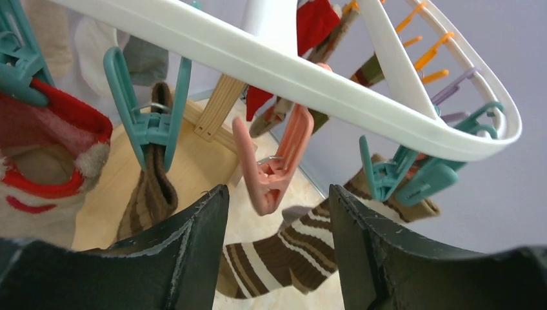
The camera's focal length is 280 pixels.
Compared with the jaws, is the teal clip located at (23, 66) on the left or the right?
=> left
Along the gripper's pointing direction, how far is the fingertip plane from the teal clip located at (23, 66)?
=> approximately 0.8 inches
